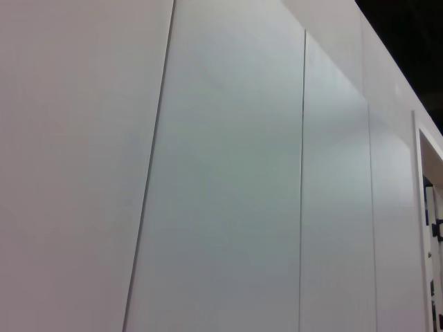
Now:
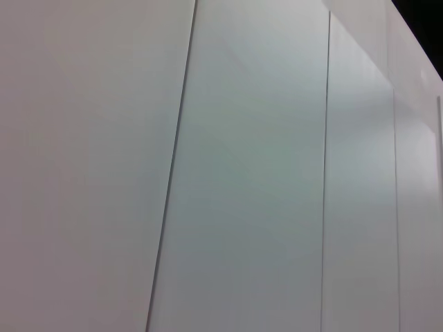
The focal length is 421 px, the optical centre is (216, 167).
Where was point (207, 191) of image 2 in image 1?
[184, 208]
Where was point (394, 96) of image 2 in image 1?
[369, 110]
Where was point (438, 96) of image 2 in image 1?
[412, 110]
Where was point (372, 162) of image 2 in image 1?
[348, 175]
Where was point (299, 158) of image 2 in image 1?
[276, 172]
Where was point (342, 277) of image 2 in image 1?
[320, 290]
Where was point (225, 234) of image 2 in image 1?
[202, 251]
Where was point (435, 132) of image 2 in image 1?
[410, 145]
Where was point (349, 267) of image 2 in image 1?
[327, 280]
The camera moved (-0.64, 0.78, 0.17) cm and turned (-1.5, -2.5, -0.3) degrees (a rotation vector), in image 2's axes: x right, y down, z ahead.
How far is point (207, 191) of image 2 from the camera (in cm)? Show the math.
Match in image 1: (184, 208)
Lens distortion: small
With the camera's turn undone = (184, 208) rotated by (1.5, 2.5, 0.3) degrees = (202, 197)
Shift in y = 197 - 191 = 6 px, too small to triangulate
Depth by eye ≈ 55.8 cm
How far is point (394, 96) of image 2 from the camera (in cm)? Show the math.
Match in image 1: (369, 110)
Lens distortion: small
With the camera's turn undone = (369, 110) rotated by (1.5, 2.5, 0.3) degrees = (391, 99)
Shift in x = 391 - 394 = -3 px, too small to triangulate
Depth by eye ≈ 122.5 cm
